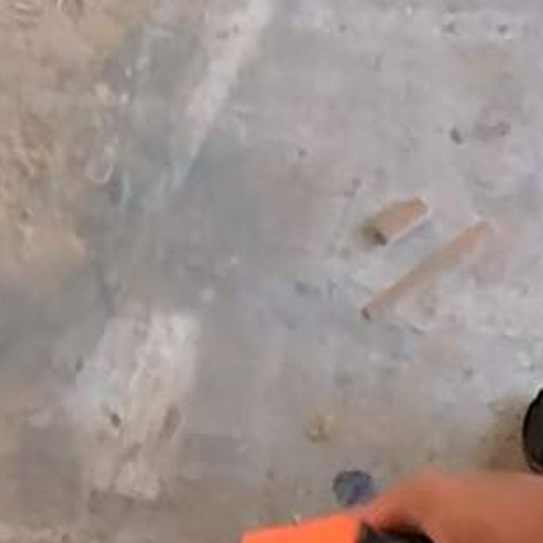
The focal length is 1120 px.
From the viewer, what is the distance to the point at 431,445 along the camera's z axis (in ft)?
4.360

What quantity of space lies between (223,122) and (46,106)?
0.235m

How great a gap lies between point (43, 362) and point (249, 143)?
37.1 centimetres

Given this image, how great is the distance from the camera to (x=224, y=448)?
1348 millimetres

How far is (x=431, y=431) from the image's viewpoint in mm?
1331

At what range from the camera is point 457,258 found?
1381mm

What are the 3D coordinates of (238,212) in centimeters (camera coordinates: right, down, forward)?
(-4.0, -7.5, 142.7)

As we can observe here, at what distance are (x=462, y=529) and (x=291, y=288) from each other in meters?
0.962

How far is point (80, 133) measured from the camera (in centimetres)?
147.9

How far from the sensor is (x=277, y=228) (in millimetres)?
1416

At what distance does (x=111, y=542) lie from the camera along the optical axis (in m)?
1.365

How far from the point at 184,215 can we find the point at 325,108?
0.229 meters

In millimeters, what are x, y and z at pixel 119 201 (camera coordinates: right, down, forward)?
(-191, -89, 1443)

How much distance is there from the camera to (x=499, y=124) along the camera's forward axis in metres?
1.419

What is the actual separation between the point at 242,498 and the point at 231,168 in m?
0.411

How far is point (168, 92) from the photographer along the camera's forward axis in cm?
147.6

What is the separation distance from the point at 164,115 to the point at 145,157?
0.062 m

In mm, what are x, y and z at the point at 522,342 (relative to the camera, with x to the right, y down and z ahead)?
(306, 87, 1343)
